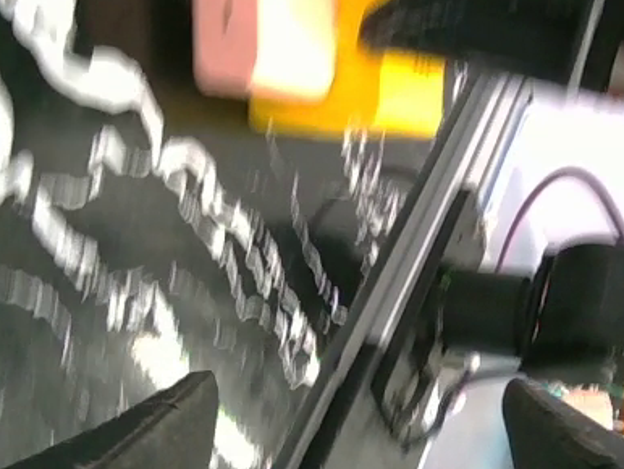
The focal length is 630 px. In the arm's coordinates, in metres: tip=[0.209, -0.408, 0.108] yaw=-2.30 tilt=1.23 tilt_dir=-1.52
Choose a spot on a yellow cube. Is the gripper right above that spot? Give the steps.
Yellow cube: pixel (383, 91)
Spot straight below the gripper: (80, 351)
Error right in the picture ~ 0.081 m
Error up in the picture ~ 0.085 m
Picture right, in the arm's axes = (cos(yaw), sin(yaw)) = (cos(-2.30), sin(-2.30)) = (-0.666, -0.746)
Picture up, in the arm's axes = (-sin(yaw), cos(yaw)) = (0.746, -0.666)
Move = error right * picture right + error up * picture up = 0.081 * (-0.666, -0.746) + 0.085 * (0.746, -0.666) = (0.009, -0.117) m
Target = tip + move = (0.209, -0.408) + (0.009, -0.117) = (0.218, -0.525) m
Length of the move = sqrt(0.009**2 + (-0.117)**2) = 0.117 m
Lined up (within 0.02 m)? 0.117 >= 0.02, so no
